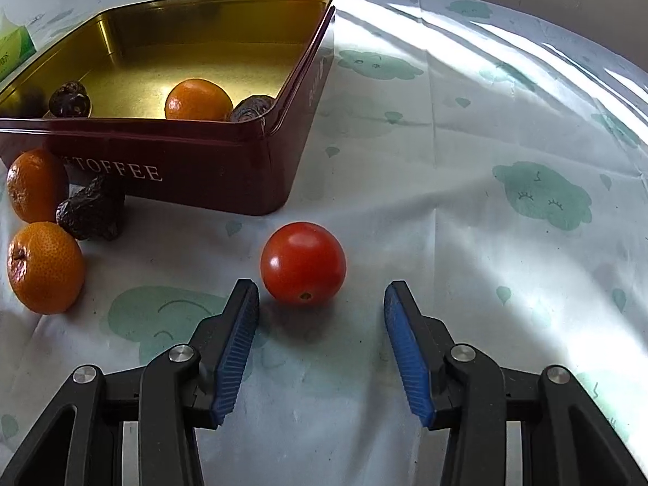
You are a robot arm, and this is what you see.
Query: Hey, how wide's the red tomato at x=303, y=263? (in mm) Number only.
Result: 30
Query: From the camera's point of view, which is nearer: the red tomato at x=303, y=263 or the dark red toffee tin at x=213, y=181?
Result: red tomato
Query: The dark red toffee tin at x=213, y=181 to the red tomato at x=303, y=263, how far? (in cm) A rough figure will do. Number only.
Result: 6
